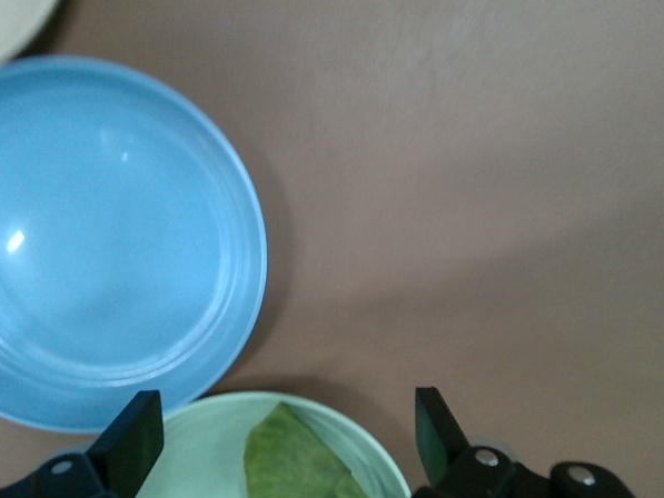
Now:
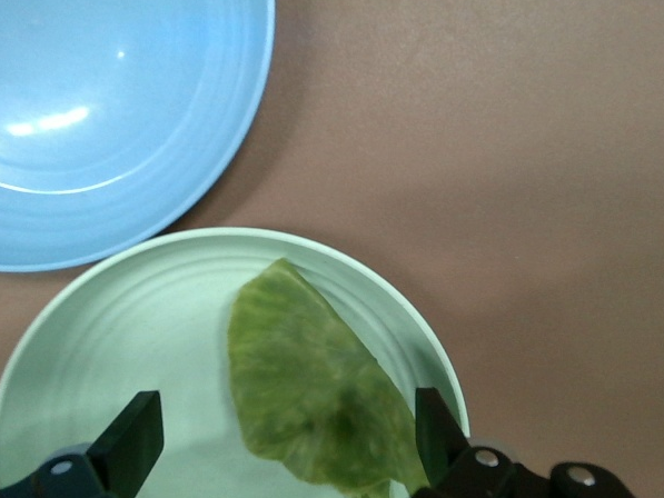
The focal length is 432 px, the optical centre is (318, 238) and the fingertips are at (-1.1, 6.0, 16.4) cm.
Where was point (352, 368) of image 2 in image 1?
[333, 480]
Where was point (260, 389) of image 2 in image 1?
[268, 495]
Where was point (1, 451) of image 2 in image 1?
out of view
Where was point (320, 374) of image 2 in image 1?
[311, 484]
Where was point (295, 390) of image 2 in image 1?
[293, 496]
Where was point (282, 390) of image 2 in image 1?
[284, 496]
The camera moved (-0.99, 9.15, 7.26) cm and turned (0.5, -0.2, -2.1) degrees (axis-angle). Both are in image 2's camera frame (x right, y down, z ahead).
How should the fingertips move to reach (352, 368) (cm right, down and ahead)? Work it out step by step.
Same point in image 1: (333, 480)
Lens distortion: small
Corrected for the turn = (333, 480) rotated by (-0.5, 0.2, 2.1) degrees = (326, 485)
Parallax in y = 485 - 368 = 117 px
Pixels from centre = 485 - 238 = 247 px
Depth = (focal length * move down - pixels from centre * move ahead) / parallax = (432 * 9.15 - 247 * 7.26) / 117 = (3952.8 - 1793.22) / 117 = 2159.58 / 117 = 18.5 cm
Right of the camera = (x - centre x) * depth / focal length = (352 - 318) * 18.5 / 432 = 1.5 cm
Down from the camera = (y - centre y) * depth / focal length = (368 - 238) * 18.5 / 432 = 5.6 cm
Offset = (right, down, depth) - fingertips = (1.5, 5.6, 18.5) - (-1.1, 6.0, 16.4) = (2.6, -0.4, 2.1) cm
Between the fingers? no
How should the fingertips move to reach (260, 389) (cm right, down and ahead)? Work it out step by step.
Same point in image 1: (268, 495)
Lens distortion: small
Corrected for the turn = (268, 495) rotated by (-0.5, 0.2, 2.1) degrees = (260, 498)
Parallax in y = 498 - 389 = 109 px
Pixels from centre = 498 - 238 = 260 px
Depth = (focal length * move down - pixels from centre * move ahead) / parallax = (432 * 9.15 - 260 * 7.26) / 109 = (3952.8 - 1887.6) / 109 = 2065.2 / 109 = 18.9 cm
Right of the camera = (x - centre x) * depth / focal length = (260 - 318) * 18.9 / 432 = -2.5 cm
Down from the camera = (y - centre y) * depth / focal length = (389 - 238) * 18.9 / 432 = 6.6 cm
Offset = (right, down, depth) - fingertips = (-2.5, 6.6, 18.9) - (-1.1, 6.0, 16.4) = (-1.4, 0.6, 2.5) cm
Between the fingers? no
